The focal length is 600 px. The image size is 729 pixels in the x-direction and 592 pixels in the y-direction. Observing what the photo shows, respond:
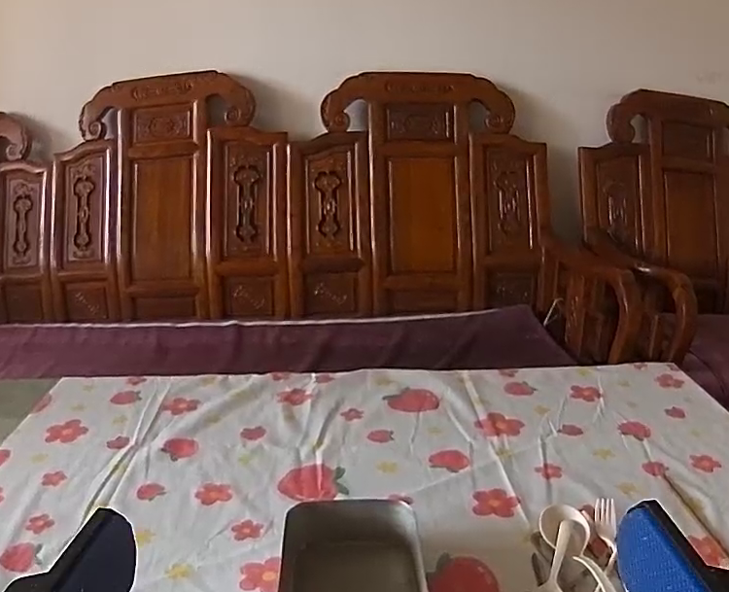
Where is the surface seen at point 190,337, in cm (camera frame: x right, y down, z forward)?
(-43.0, 9.9, 142.9)

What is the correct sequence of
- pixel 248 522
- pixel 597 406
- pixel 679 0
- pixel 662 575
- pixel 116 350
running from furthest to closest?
pixel 679 0, pixel 116 350, pixel 597 406, pixel 248 522, pixel 662 575

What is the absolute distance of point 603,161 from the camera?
1567 millimetres

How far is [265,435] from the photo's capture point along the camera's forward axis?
2.523 feet

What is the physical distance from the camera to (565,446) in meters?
0.730

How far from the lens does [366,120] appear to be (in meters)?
1.563

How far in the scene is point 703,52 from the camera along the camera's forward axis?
1.517m

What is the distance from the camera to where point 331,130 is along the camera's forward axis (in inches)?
61.45

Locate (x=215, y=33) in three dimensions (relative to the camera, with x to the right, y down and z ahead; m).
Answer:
(-0.416, -0.739, 1.527)

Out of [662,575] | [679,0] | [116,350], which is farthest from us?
[679,0]

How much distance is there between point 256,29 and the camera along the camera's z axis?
1527mm

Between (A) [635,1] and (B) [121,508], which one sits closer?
(B) [121,508]

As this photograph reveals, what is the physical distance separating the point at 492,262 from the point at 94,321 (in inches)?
44.04

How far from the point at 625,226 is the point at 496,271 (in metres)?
0.409

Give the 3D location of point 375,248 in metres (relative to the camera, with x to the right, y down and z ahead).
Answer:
(0.029, -0.125, 1.570)

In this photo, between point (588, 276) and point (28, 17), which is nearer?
point (588, 276)

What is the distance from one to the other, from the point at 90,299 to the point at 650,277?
143.6 cm

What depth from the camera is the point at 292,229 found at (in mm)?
1568

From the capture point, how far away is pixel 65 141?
1.592m

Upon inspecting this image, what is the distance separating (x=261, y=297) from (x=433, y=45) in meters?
0.837

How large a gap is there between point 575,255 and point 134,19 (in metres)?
1.360

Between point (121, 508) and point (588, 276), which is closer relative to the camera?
point (121, 508)

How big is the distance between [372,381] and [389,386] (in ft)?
0.102
